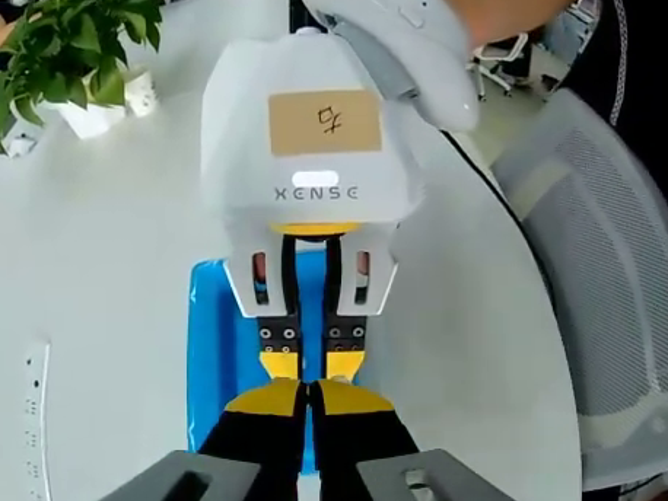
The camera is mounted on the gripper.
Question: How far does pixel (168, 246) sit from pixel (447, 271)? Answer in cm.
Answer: 29.4

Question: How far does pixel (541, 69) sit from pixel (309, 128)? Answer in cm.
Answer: 299.8

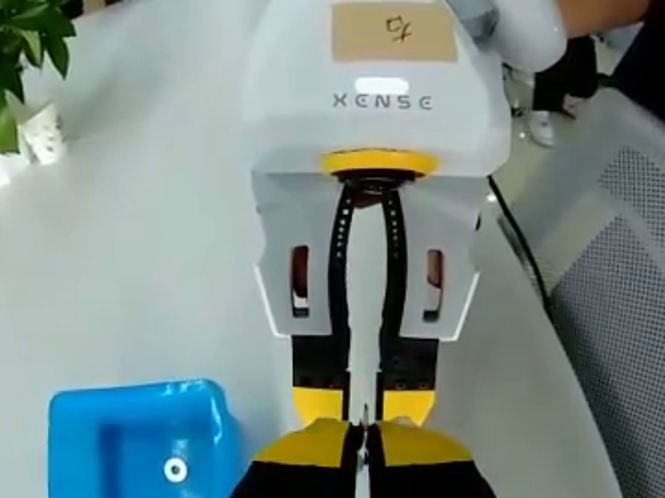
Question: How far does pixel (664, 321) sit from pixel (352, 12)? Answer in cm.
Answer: 28.8

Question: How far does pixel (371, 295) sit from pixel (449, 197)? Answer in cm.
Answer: 16.8

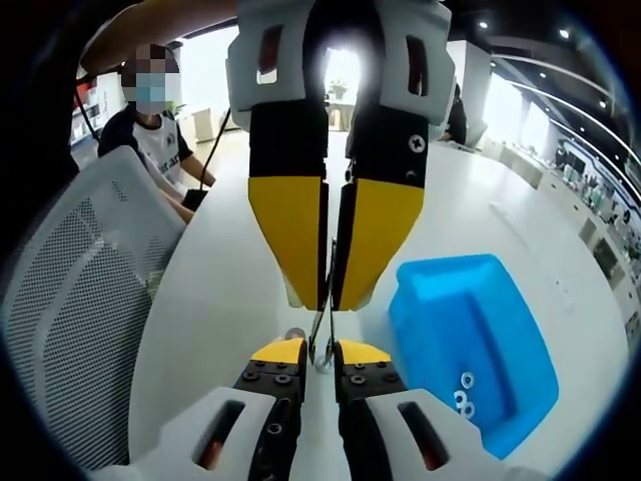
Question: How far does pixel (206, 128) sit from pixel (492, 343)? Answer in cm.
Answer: 438.7

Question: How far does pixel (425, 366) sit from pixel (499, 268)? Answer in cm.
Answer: 12.5

